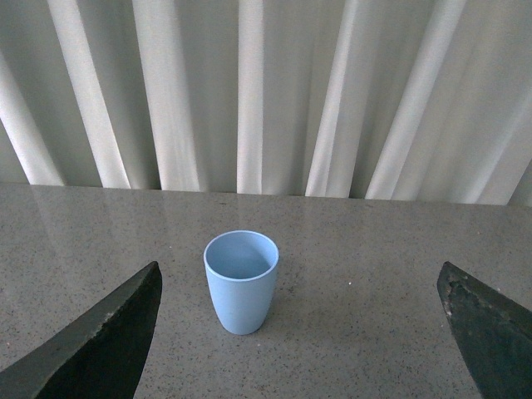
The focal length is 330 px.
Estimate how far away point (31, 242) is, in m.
0.506
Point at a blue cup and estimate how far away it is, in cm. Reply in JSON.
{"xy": [242, 282], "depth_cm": 31.0}
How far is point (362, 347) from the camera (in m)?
0.372
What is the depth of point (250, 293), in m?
0.322
